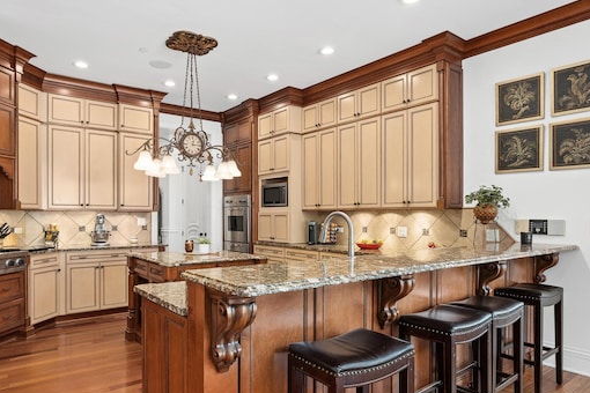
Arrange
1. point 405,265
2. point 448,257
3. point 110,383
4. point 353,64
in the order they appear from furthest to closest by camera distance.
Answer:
1. point 353,64
2. point 110,383
3. point 448,257
4. point 405,265

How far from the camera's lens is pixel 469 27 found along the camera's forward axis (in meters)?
3.66

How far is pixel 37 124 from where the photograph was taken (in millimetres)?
4524

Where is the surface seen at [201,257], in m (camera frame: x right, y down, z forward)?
(-0.87, 0.56, 3.67)

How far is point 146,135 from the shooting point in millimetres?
5352

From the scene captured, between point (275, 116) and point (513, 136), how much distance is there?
297cm

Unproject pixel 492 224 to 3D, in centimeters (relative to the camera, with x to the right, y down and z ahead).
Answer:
(177, 26, 370)

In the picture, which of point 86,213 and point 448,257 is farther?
point 86,213

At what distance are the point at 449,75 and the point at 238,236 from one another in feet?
11.9

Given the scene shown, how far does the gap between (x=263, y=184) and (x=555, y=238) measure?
358 centimetres

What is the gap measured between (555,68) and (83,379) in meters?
4.52

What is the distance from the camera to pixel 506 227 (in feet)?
12.0

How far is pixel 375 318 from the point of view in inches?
85.8

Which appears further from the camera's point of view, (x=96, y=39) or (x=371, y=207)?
(x=371, y=207)

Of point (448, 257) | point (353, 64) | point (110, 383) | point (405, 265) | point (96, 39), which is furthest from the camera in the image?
point (353, 64)

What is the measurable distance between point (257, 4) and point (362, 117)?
6.26ft

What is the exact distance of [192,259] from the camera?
3.50 m

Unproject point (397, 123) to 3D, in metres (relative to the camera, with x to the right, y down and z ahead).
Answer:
(1.06, -0.76, 4.28)

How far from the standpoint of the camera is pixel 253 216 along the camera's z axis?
19.1ft

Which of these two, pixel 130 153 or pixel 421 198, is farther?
pixel 130 153

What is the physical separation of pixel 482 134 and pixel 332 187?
1775mm

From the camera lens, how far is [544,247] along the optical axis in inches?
125

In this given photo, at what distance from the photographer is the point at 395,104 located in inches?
170
